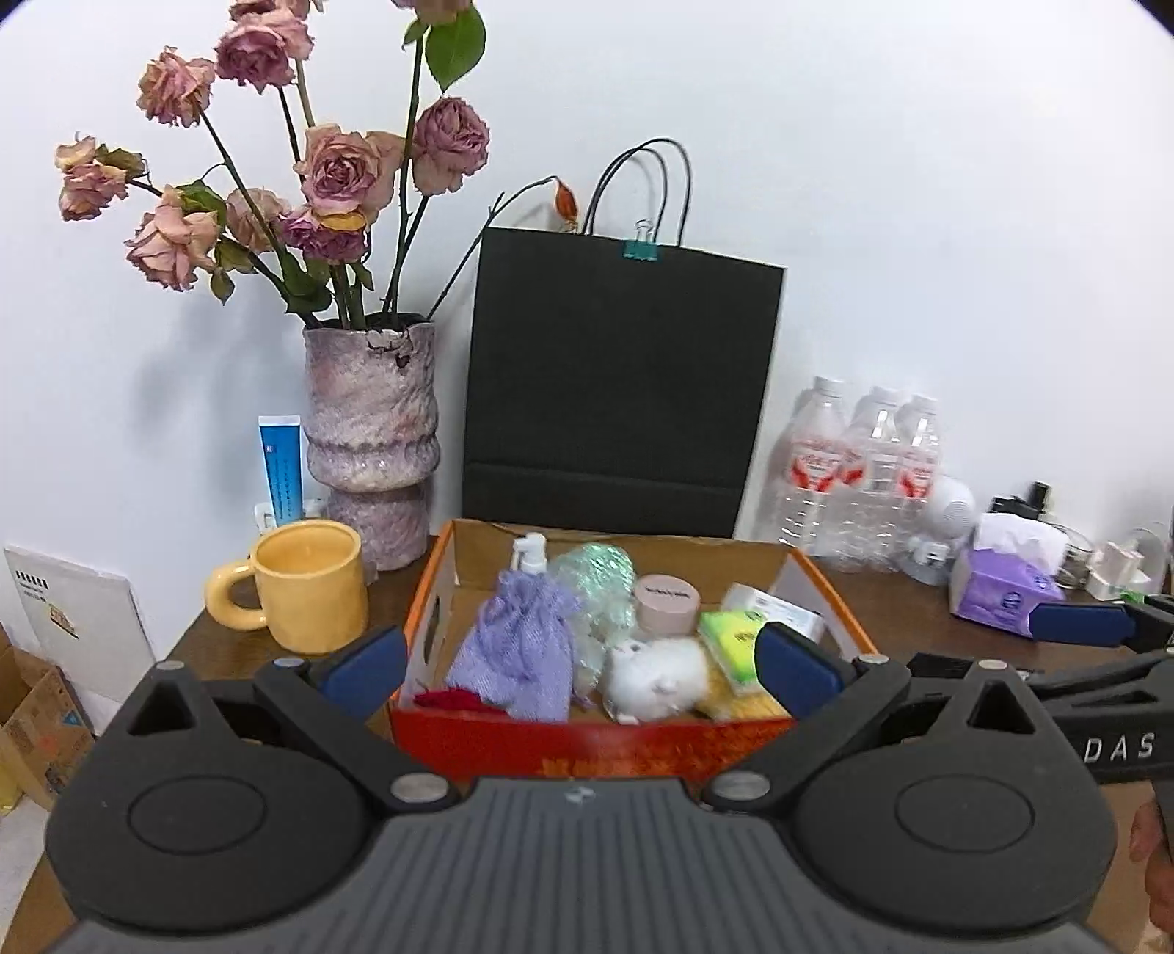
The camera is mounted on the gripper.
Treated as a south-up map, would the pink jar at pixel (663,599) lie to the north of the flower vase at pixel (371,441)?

yes

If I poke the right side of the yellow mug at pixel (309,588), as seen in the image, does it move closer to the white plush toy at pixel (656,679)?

no

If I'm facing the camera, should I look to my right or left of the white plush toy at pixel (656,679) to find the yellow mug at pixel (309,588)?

right

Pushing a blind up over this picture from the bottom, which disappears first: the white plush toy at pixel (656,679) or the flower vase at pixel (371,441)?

the white plush toy

